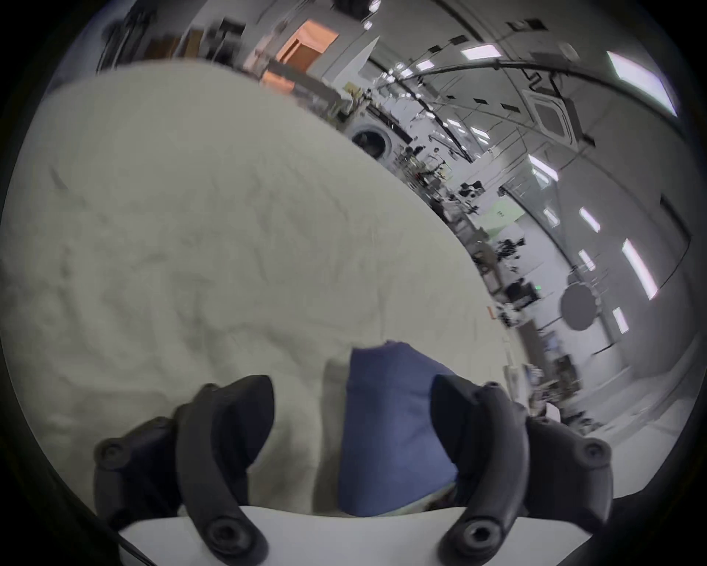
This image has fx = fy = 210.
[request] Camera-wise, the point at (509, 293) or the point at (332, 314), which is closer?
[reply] the point at (332, 314)
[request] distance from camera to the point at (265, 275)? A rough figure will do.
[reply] around 16 cm
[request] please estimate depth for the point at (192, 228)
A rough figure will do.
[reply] around 13 cm
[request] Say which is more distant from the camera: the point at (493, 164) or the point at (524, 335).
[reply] the point at (493, 164)
